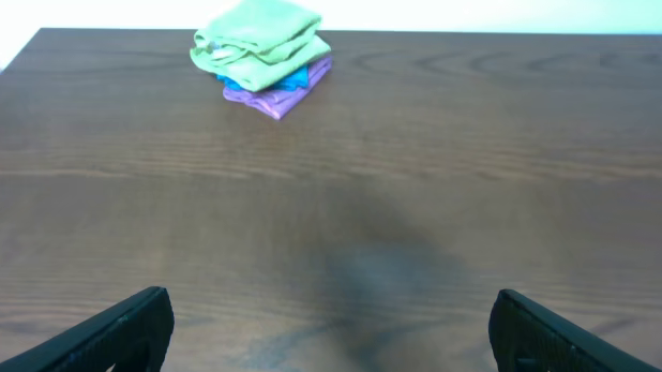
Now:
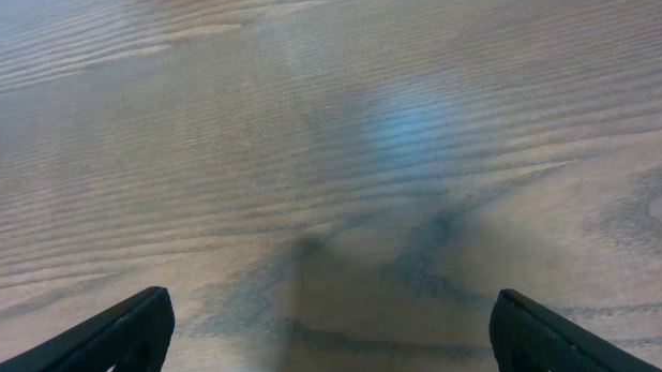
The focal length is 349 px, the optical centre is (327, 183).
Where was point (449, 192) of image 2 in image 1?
[390, 319]
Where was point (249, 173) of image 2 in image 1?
[286, 278]
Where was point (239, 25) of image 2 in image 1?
[296, 177]
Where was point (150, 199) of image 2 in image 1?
[226, 278]
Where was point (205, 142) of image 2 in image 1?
[263, 251]
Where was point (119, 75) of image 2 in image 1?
[215, 187]
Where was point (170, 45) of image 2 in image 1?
[251, 177]
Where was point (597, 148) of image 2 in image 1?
[469, 315]
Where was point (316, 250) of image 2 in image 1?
[315, 334]
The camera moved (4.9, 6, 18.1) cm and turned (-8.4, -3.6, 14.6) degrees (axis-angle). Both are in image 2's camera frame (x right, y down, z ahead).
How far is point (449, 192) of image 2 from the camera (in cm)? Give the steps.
Match in image 1: (390, 319)
Lens distortion: small
Corrected for the turn = (390, 319) rotated by (8.4, 3.6, -14.6) degrees = (435, 243)
Disparity in y = 243 - 192 = 51 px
Pixels from centre = 243 - 183 = 60 px
Depth = (focal length * move down - pixels from centre * move ahead) / disparity = (349 * 6 - 60 * 18.1) / 51 = (2094 - 1086) / 51 = 1008 / 51 = 19.8 cm
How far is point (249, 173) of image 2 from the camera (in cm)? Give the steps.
Match in image 1: (286, 278)
Lens distortion: small
Corrected for the turn = (286, 278) rotated by (8.4, 3.6, -14.6) degrees = (327, 229)
Disparity in x = 327 - 249 = 78 px
Pixels from centre = 327 - 327 = 0 px
Depth = (focal length * move right - pixels from centre * move ahead) / disparity = (349 * 4.9 - 0 * 18.1) / 78 = (1710.1 - 0) / 78 = 1710.1 / 78 = 21.9 cm
